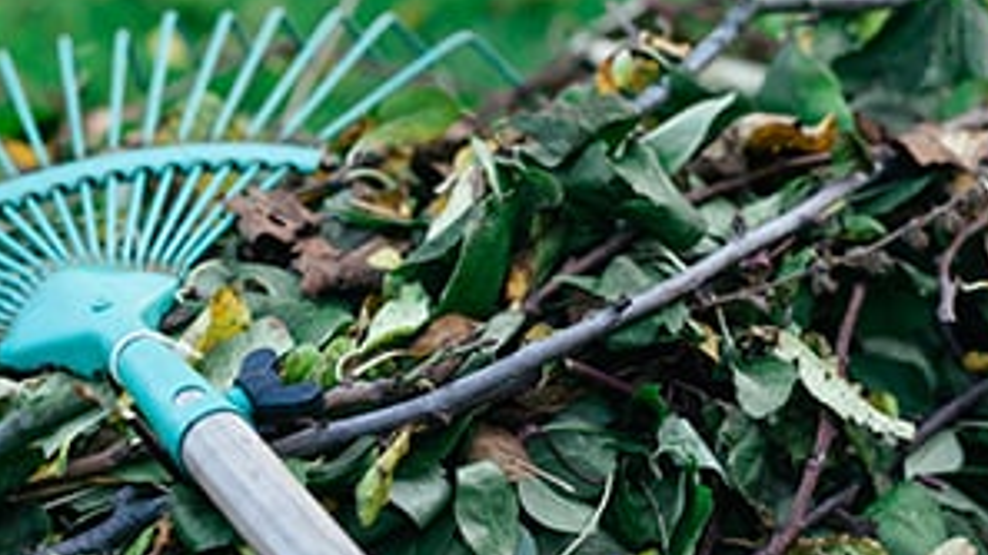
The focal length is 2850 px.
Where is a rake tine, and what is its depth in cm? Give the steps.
Location: (204, 78)
Opposite edges: (181, 141), (227, 14)
Span in pixels = √((227 - 181)² + (141 - 14)²) = 135 px
Physical span ≈ 7.1 cm
Distance = focal length · physical span / span in pixels = 2850 · 7.1 / 135 = 149.9 cm
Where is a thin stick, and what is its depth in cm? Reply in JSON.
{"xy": [783, 230], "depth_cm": 131.1}
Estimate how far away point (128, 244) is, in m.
1.392
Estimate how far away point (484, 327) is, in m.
1.274
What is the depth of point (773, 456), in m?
1.275
